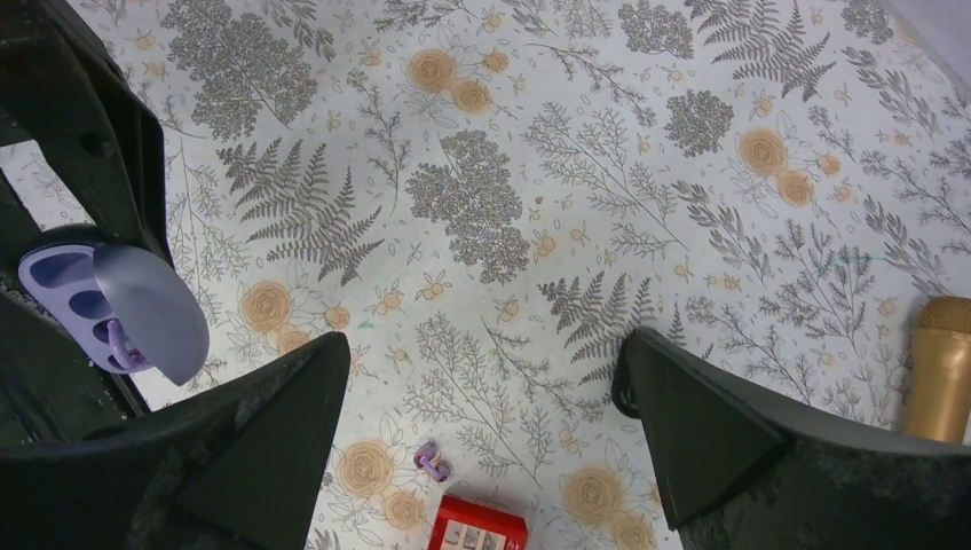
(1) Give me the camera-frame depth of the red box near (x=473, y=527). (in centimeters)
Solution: 36.3 cm
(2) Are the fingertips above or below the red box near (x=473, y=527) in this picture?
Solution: above
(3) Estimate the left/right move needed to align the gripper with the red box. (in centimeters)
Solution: 1.2 cm to the left
